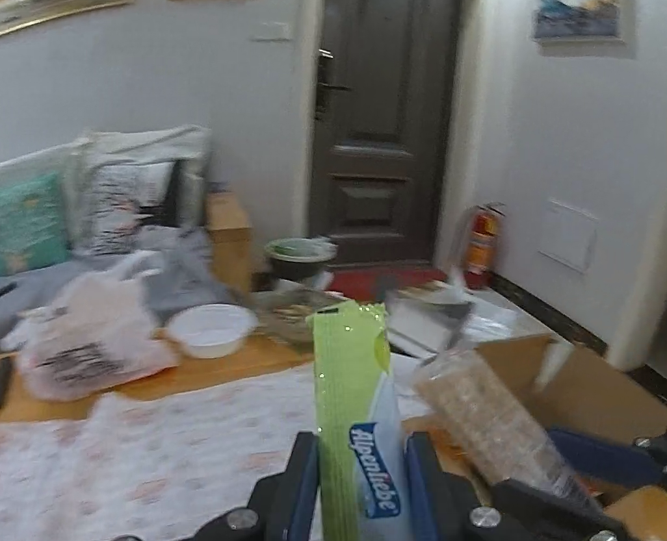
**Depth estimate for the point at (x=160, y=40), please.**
about 1.42 metres

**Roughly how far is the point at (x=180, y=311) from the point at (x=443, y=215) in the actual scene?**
about 1.79 metres

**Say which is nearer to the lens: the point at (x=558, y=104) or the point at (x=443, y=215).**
the point at (x=558, y=104)

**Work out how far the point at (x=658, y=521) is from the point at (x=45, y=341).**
about 0.80 metres

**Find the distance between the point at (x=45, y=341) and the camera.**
about 0.42 metres

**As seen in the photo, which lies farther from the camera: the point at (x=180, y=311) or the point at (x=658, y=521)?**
the point at (x=180, y=311)

